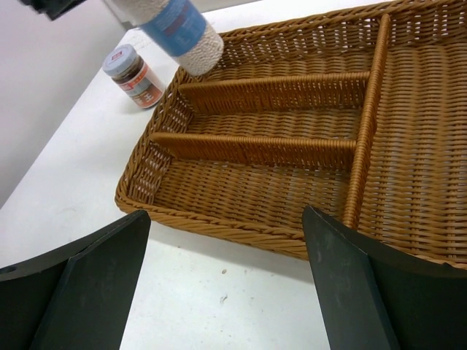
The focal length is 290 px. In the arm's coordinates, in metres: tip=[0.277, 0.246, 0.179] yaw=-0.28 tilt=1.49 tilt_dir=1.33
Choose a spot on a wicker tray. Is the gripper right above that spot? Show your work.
Wicker tray: pixel (260, 138)
Going straight down, the gripper lands at: (300, 285)
Offset right in the picture: about -0.007 m
Offset up in the picture: about 0.132 m
Picture right, in the arm's axes = (cos(yaw), sin(yaw)) = (cos(-0.28), sin(-0.28)) = (0.961, -0.276)
Picture up, in the arm's axes = (-sin(yaw), cos(yaw)) = (0.276, 0.961)
Move = offset right * picture right + offset up * picture up = -0.007 * (0.961, -0.276) + 0.132 * (0.276, 0.961) = (0.030, 0.129) m
Goal = tip + move = (0.277, 0.246) + (0.030, 0.129) = (0.307, 0.375) m
Length of the move = sqrt(0.030^2 + 0.129^2) = 0.132 m
Lined up (within 0.02 m)? 0.132 >= 0.02, so no
